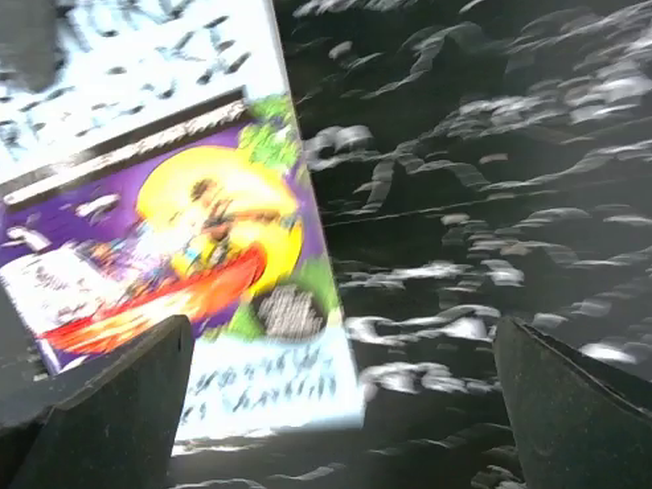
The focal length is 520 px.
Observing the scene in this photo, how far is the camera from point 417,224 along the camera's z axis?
1.178ft

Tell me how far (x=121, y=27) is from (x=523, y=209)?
0.284m

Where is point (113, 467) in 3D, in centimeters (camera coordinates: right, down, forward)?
(-4.1, 4.3, 9.9)

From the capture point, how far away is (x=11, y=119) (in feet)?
0.584

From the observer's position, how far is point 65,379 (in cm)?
9.7

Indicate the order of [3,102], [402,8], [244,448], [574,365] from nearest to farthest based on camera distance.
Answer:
[574,365] → [3,102] → [402,8] → [244,448]

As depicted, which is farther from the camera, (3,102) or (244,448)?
(244,448)

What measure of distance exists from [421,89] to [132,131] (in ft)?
0.732

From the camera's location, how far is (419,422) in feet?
1.237

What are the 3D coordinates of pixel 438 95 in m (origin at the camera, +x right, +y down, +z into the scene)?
(0.076, -0.100, 0.349)

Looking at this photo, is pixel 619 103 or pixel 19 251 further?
pixel 619 103

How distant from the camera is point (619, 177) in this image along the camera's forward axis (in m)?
0.359

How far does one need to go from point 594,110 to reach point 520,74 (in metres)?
0.059

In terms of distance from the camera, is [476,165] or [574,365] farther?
[476,165]

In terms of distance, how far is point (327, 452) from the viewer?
1.240 ft

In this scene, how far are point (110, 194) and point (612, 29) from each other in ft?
1.119

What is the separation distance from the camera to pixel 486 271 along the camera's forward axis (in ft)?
1.196

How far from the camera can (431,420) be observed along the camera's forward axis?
1.237ft

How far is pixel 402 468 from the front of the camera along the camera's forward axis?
1.250 ft

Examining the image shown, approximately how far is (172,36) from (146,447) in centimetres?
12.2

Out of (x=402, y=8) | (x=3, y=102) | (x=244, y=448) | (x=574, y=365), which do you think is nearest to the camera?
(x=574, y=365)

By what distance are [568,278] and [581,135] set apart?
10.2 cm

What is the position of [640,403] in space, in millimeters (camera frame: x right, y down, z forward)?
(51, 26, 80)
